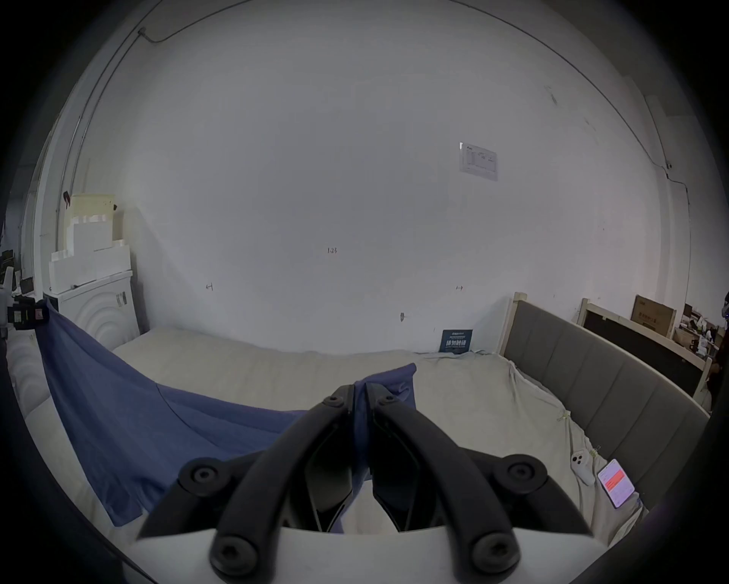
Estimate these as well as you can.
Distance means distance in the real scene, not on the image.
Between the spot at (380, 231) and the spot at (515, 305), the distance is 778 millimetres.
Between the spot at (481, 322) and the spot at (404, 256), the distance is 549 millimetres.
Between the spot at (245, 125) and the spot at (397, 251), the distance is 973 millimetres.
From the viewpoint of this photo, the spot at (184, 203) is 802 millimetres away.
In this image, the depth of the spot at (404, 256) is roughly 933 millimetres.
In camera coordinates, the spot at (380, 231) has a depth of 903 millimetres.
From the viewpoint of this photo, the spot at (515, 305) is 937 millimetres away.
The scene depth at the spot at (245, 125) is 733 millimetres.
